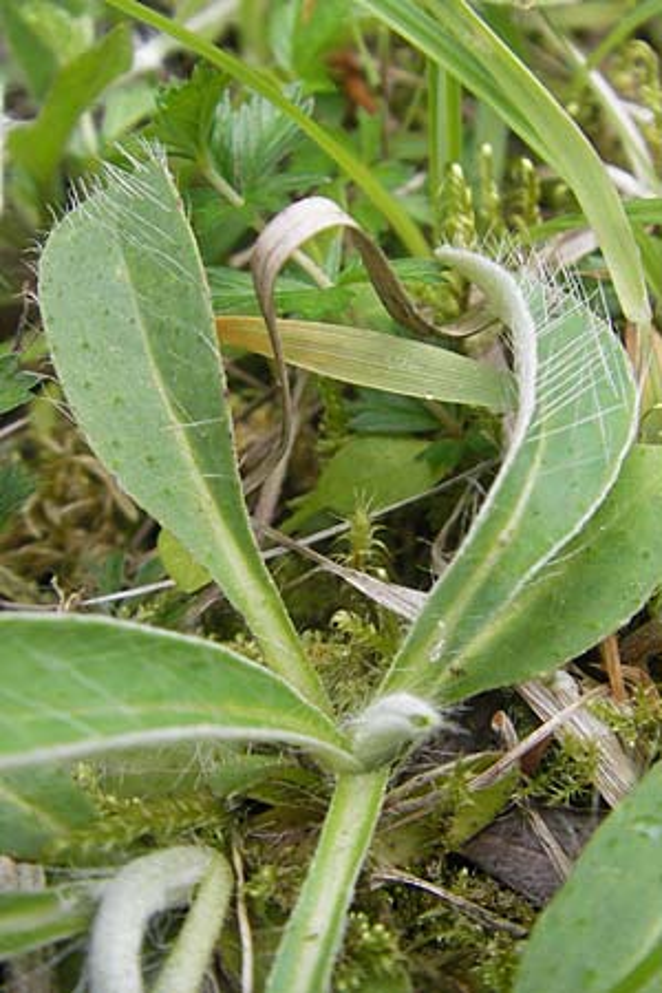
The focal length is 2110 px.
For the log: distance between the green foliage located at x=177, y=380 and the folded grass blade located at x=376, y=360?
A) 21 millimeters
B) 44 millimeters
A) 21 millimeters

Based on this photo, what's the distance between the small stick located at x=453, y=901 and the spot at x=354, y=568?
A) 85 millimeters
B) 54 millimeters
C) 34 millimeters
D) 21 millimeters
C) 34 millimeters

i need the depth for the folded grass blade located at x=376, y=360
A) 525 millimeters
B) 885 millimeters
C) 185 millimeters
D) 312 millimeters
C) 185 millimeters

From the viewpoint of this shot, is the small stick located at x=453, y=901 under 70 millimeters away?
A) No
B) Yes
A) No

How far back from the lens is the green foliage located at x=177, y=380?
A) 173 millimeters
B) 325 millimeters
A) 173 millimeters

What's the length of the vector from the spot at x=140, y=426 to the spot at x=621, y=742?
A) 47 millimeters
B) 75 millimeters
A) 47 millimeters

